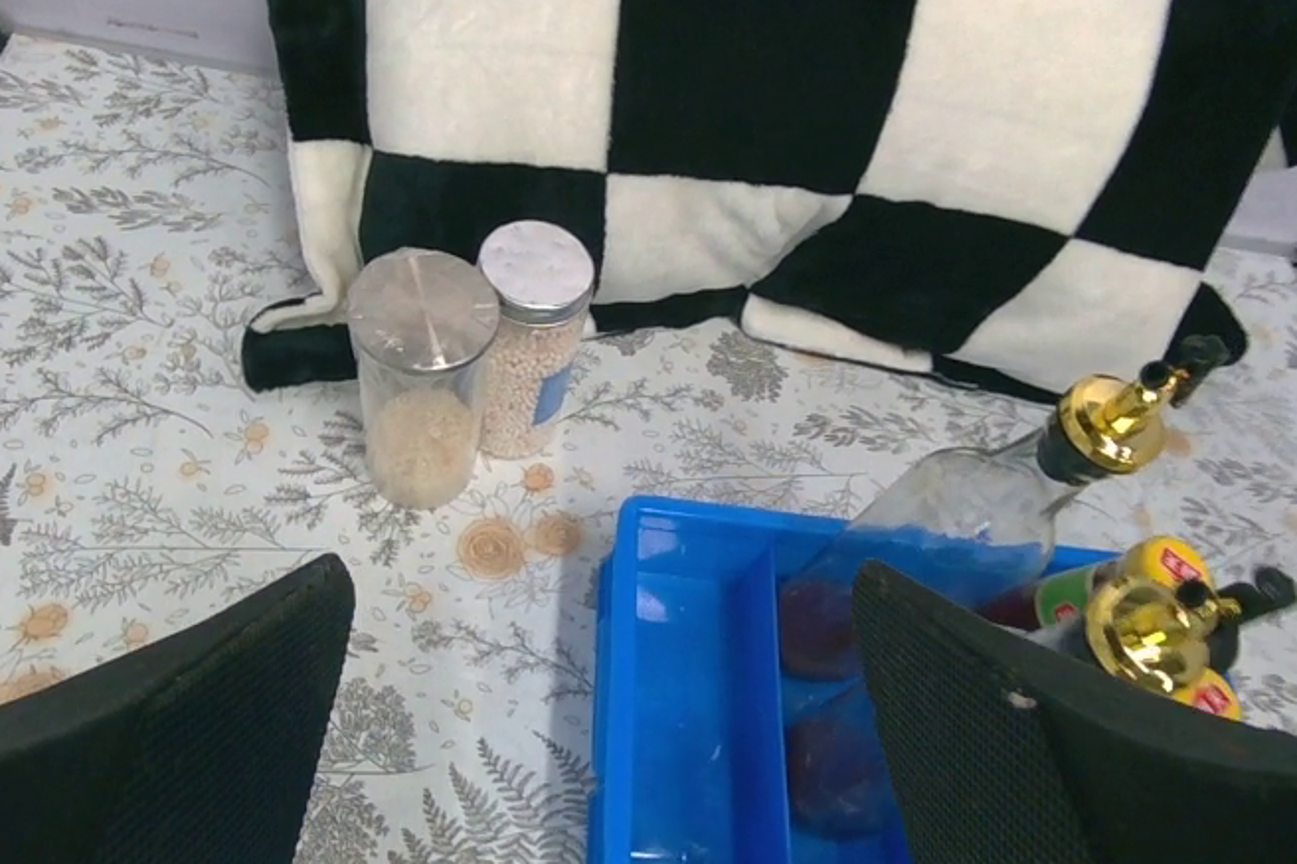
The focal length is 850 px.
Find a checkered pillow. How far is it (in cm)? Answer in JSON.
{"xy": [906, 172], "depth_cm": 48.2}
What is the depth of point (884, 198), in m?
0.494
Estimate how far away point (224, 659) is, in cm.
10.1
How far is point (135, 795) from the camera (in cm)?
8.2
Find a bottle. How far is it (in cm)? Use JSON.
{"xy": [959, 524], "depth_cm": 34.1}
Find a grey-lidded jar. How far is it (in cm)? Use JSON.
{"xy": [534, 258], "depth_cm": 41.7}
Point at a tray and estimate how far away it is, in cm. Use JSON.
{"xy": [702, 861], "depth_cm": 44.0}
